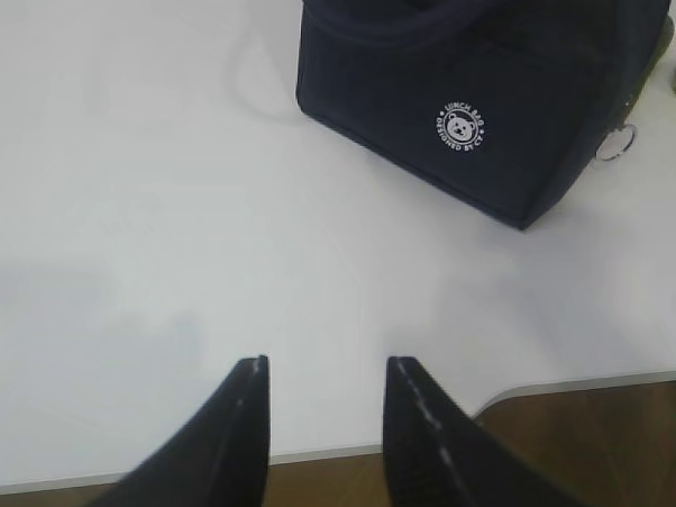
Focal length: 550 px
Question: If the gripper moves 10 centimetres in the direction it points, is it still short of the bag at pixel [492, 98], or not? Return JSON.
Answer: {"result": true}

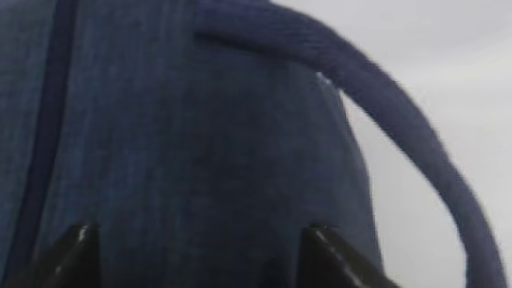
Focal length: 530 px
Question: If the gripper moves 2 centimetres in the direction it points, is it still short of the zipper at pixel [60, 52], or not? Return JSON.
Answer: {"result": true}

